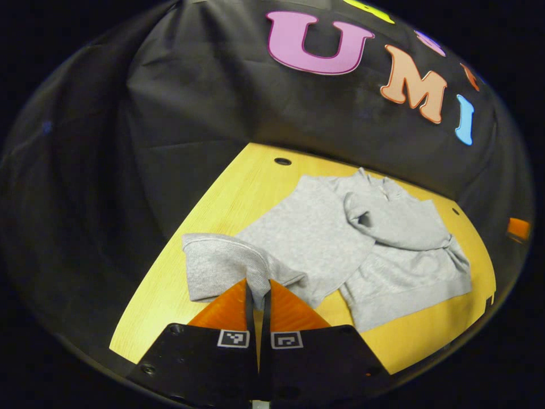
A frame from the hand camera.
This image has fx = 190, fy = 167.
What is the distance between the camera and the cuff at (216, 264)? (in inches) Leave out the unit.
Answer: 5.9
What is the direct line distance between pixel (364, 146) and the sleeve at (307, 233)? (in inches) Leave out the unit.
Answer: 17.9
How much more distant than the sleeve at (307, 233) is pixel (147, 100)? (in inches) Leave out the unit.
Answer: 2.8
